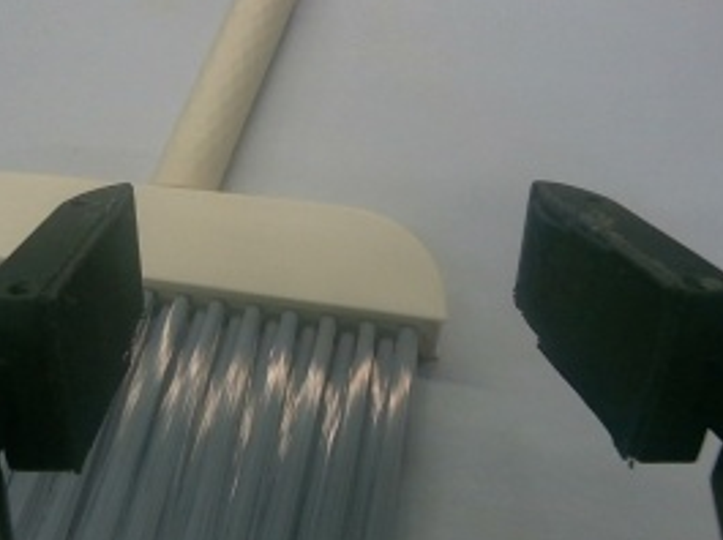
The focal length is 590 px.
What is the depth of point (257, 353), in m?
0.15
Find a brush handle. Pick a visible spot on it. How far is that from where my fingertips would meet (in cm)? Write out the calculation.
Where the fingertips would meet: at (334, 271), depth ≈ 11.2 cm
Brush handle: at (205, 132), depth ≈ 19.9 cm
Ahead = object depth - fingertip depth = 19.9 - 11.2 = 8.7 cm
Right of the fingertips ≈ -3.6 cm
Down from the fingertips ≈ -4.1 cm
Straight-line distance = √(ahead² + right² + down²) = √(8.7² + (-3.6)² + (-4.1)²) = 10.3 cm
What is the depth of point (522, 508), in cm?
12.9
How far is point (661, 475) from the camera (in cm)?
13.0
